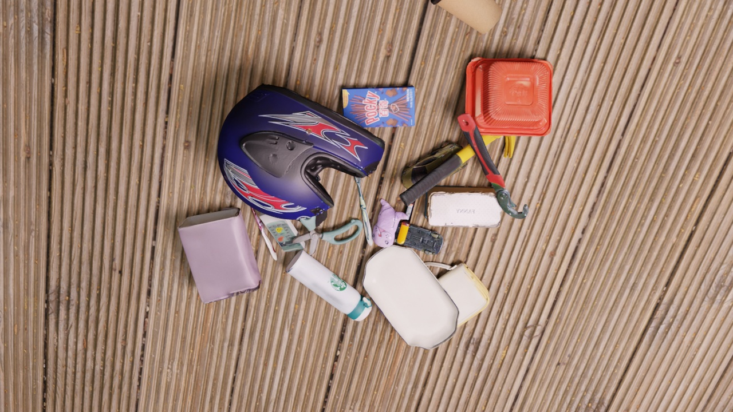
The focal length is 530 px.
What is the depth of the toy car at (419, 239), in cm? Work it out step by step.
Edge pixels: (396, 230), (442, 245)
True size across the line of sight ≈ 11.4 cm
Size in pixels = √((442 − 396)² + (245 − 230)²) = 48 px
Distance = focal length × true size / size in pixels = 530 × 11.4 / 48 = 125.9 cm
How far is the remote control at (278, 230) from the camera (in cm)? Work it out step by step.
Edge pixels: (262, 213), (289, 252)
True size across the line of sight ≈ 10.8 cm
Size in pixels = √((289 − 262)² + (252 − 213)²) = 47 px
Distance = focal length × true size / size in pixels = 530 × 10.8 / 47 = 121.8 cm
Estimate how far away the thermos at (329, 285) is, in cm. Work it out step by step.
Edge pixels: (292, 259), (368, 315)
True size across the line of sight ≈ 22.8 cm
Size in pixels = √((368 − 292)² + (315 − 259)²) = 94 px
Distance = focal length × true size / size in pixels = 530 × 22.8 / 94 = 128.6 cm
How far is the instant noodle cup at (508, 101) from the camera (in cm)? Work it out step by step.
Edge pixels: (465, 97), (552, 97)
True size across the line of sight ≈ 17.9 cm
Size in pixels = 552 − 465 = 87 px
Distance = focal length × true size / size in pixels = 530 × 17.9 / 87 = 109.0 cm
